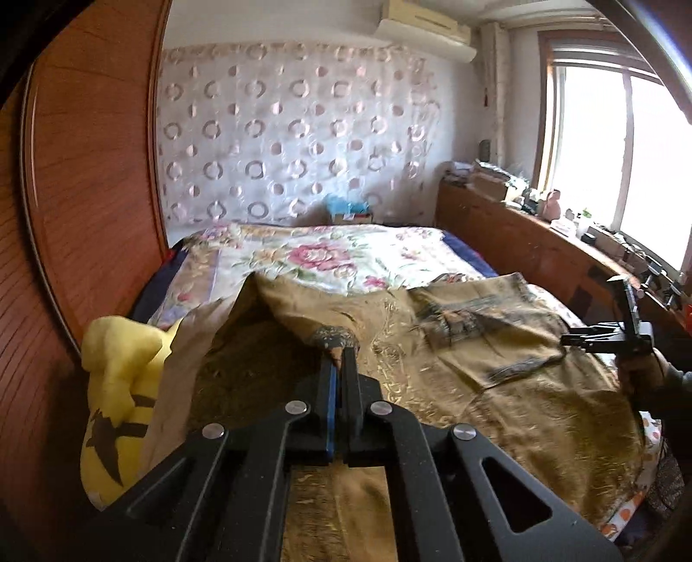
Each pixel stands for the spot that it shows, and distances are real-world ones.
- point-to-point distance pixel (453, 244)–pixel (332, 90): 1.40 meters
- pixel (440, 226) distance to camera: 2.23 meters
- depth to pixel (477, 148): 2.00 meters
- camera range to pixel (176, 217): 1.77 meters
- pixel (288, 429) to pixel (477, 148) straight line: 2.72 meters
